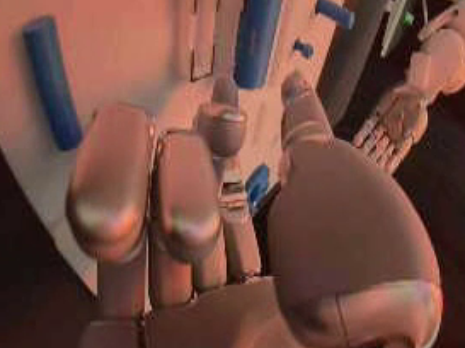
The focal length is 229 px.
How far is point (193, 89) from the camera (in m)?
0.165
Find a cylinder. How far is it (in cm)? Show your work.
Pixel: (256, 31)
Edge pixels: (239, 32), (274, 38)
Apparent size = sqrt((274 - 239)**2 + (38 - 32)**2) = 36 px
True size ~ 2.5 cm
Distance from the camera = focal length * true size / apparent size = 229 * 2.5 / 36 = 15.9 cm
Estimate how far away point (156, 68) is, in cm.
13.1
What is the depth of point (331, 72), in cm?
42.8
